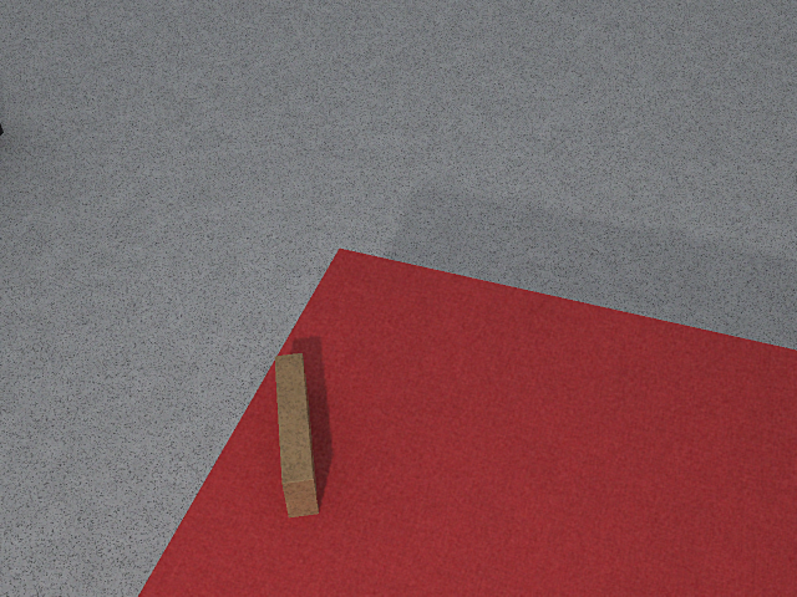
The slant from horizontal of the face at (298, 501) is 90 deg.
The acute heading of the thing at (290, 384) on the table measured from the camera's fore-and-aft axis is 7 deg.
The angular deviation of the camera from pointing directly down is 45 deg.
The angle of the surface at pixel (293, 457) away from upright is 90 deg.
